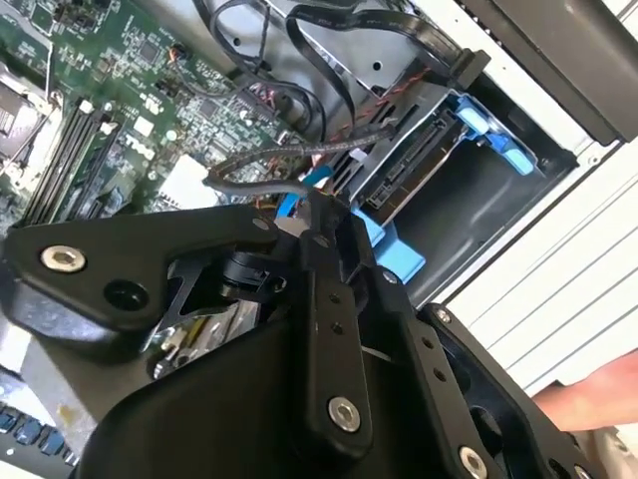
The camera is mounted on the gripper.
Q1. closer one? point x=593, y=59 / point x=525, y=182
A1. point x=593, y=59

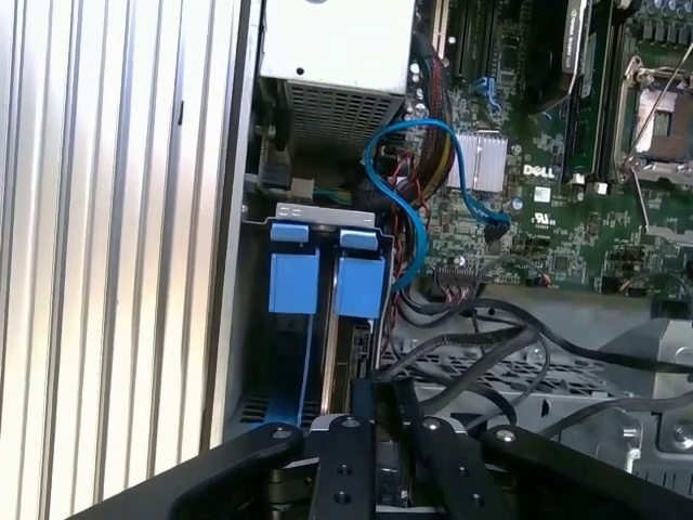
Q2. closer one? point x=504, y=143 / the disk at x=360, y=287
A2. the disk at x=360, y=287

